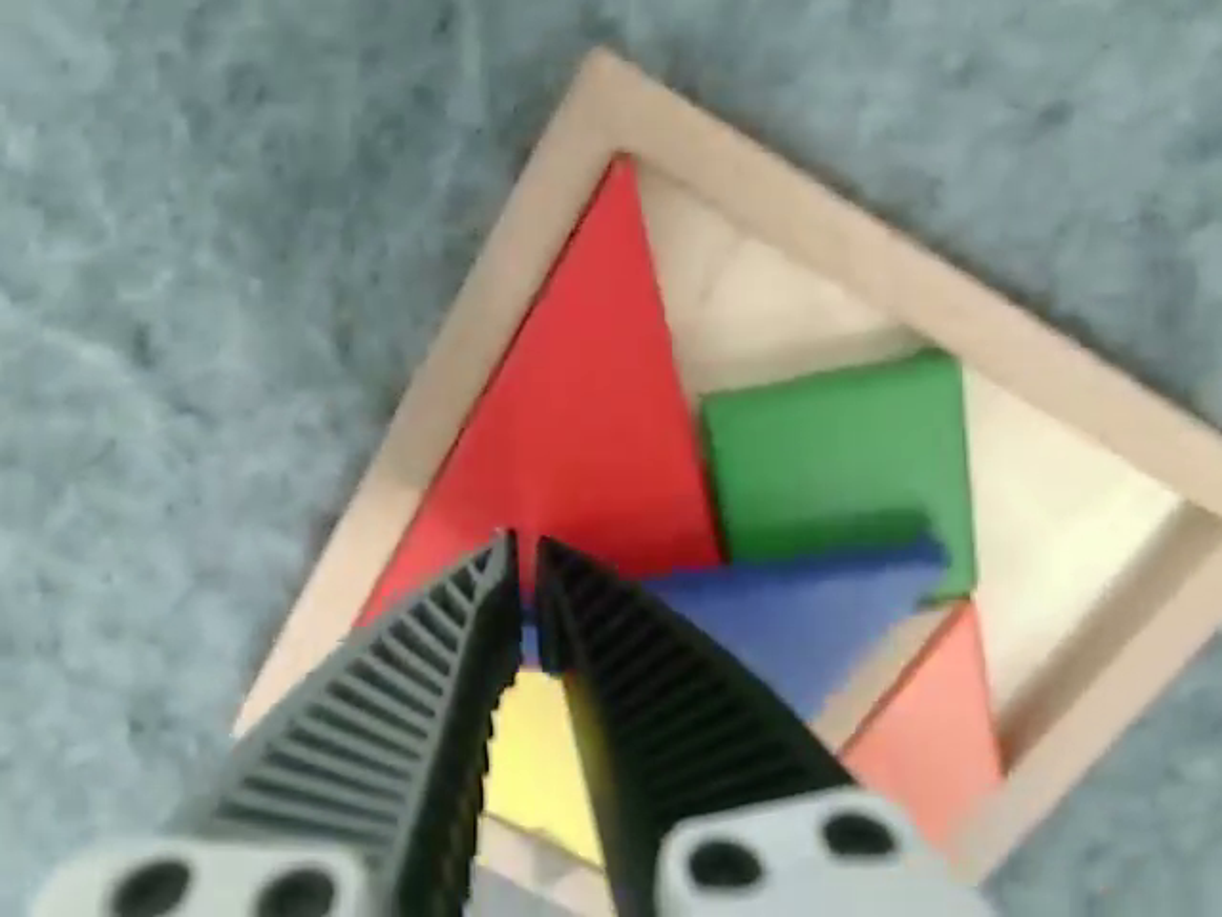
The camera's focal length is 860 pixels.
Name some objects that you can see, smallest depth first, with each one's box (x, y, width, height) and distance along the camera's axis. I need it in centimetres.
green square block: [701, 350, 275, 250], 12.3 cm
red triangle block: [361, 160, 359, 463], 12.4 cm
wooden puzzle tray: [235, 52, 987, 827], 13.0 cm
orange triangle block: [842, 602, 160, 244], 13.3 cm
yellow block: [485, 671, 118, 196], 14.1 cm

